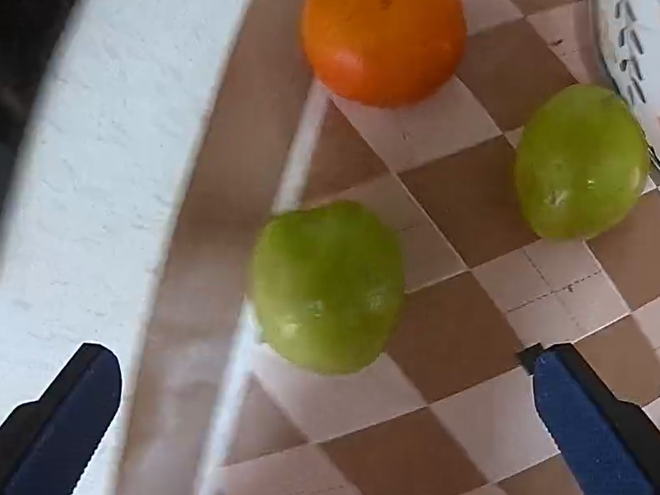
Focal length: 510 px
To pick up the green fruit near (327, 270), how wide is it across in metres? Approx. 0.051m
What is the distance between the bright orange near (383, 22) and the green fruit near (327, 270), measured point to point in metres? Approx. 0.085m
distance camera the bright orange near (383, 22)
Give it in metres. Approx. 0.167m
